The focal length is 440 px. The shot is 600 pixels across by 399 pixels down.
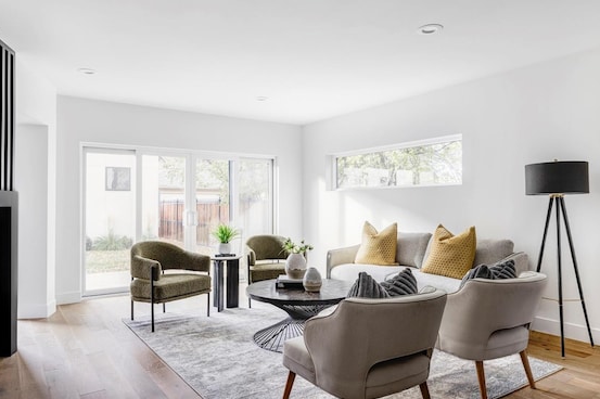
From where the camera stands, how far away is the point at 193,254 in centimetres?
493

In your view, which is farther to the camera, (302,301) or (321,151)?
(321,151)

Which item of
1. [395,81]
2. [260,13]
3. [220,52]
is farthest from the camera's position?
[395,81]

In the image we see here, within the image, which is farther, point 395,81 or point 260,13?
point 395,81

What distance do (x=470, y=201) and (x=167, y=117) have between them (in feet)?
13.4

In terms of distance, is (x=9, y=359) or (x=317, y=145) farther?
(x=317, y=145)

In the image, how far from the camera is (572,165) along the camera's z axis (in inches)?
142

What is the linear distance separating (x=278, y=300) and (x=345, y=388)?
138 centimetres

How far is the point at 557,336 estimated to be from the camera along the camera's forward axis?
13.4ft

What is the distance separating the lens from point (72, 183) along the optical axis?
17.5 feet

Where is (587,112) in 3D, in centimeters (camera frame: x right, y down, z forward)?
(254, -77, 394)

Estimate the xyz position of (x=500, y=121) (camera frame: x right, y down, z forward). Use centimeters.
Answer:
(207, -80, 459)

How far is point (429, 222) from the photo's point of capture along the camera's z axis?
5275 mm

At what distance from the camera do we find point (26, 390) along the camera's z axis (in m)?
2.82

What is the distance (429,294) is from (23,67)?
4060 mm

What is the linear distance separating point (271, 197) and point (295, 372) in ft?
16.1

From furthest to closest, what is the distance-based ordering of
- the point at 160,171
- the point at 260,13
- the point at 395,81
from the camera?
the point at 160,171 > the point at 395,81 > the point at 260,13

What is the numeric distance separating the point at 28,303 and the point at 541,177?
513 centimetres

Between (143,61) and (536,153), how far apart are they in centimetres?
384

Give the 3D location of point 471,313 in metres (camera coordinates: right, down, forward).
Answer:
(1.01, 0.67, 2.62)

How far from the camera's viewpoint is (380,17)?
317cm

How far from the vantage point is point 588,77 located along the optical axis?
393cm

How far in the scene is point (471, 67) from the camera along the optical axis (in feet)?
14.4
